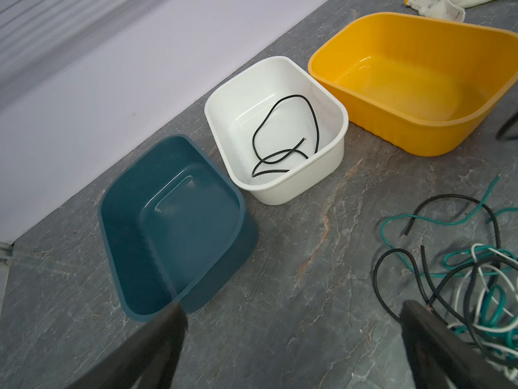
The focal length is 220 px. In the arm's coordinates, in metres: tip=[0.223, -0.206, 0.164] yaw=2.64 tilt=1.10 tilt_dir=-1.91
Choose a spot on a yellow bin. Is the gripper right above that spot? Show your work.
Yellow bin: at (419, 76)
Going straight down, the gripper lands at: (331, 338)
Gap right in the image ≈ 0.178 m
Gap up in the image ≈ 0.320 m
Image right, in the arm's axes = (cos(yaw), sin(yaw)) = (cos(2.64), sin(2.64)) = (-0.877, 0.481)
Image up, in the arm's axes = (-sin(yaw), cos(yaw)) = (-0.481, -0.877)
Move = gap right × image right + gap up × image up = 0.178 × (-0.877, 0.481) + 0.320 × (-0.481, -0.877) = (-0.310, -0.195) m
New position = tip + move = (0.223, -0.206) + (-0.310, -0.195) = (-0.087, -0.401) m
Length of the move = √((-0.310)² + (-0.195)²) = 0.366 m
Lined up (within 0.02 m)? 0.366 ≥ 0.02, so no
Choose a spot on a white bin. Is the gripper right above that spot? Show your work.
White bin: at (237, 107)
Going straight down, the gripper lands at: (331, 338)
Gap right in the image ≈ -0.129 m
Gap up in the image ≈ 0.346 m
Image right, in the arm's axes = (cos(yaw), sin(yaw)) = (cos(2.64), sin(2.64)) = (-0.877, 0.481)
Image up, in the arm's axes = (-sin(yaw), cos(yaw)) = (-0.481, -0.877)
Move = gap right × image right + gap up × image up = -0.129 × (-0.877, 0.481) + 0.346 × (-0.481, -0.877) = (-0.053, -0.365) m
New position = tip + move = (0.223, -0.206) + (-0.053, -0.365) = (0.170, -0.571) m
Length of the move = √((-0.053)² + (-0.365)²) = 0.369 m
Lined up (within 0.02 m)? 0.369 ≥ 0.02, so no
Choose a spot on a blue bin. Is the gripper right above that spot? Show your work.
Blue bin: at (179, 230)
Going straight down, the gripper lands at: (331, 338)
Gap right in the image ≈ -0.217 m
Gap up in the image ≈ 0.136 m
Image right, in the arm's axes = (cos(yaw), sin(yaw)) = (cos(2.64), sin(2.64)) = (-0.877, 0.481)
Image up, in the arm's axes = (-sin(yaw), cos(yaw)) = (-0.481, -0.877)
Move = gap right × image right + gap up × image up = -0.217 × (-0.877, 0.481) + 0.136 × (-0.481, -0.877) = (0.125, -0.224) m
New position = tip + move = (0.223, -0.206) + (0.125, -0.224) = (0.348, -0.430) m
Length of the move = √(0.125² + (-0.224)²) = 0.257 m
Lined up (within 0.02 m)? 0.257 ≥ 0.02, so no
